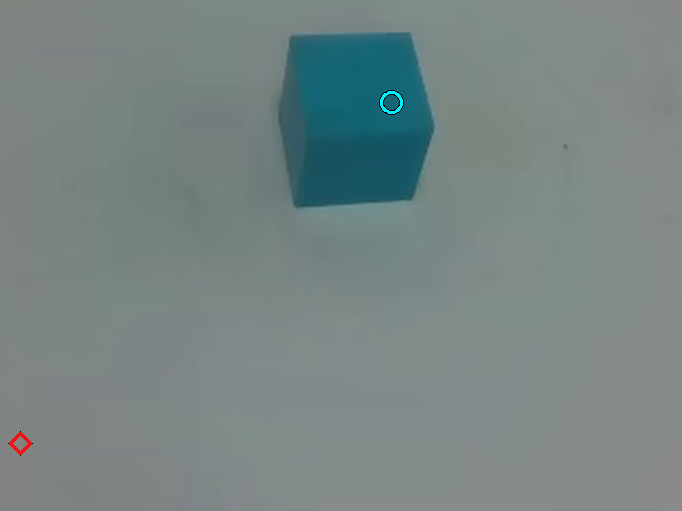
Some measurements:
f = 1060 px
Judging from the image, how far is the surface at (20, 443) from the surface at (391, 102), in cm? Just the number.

14.5

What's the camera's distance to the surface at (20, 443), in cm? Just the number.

30.0

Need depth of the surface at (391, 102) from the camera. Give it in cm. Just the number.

32.1

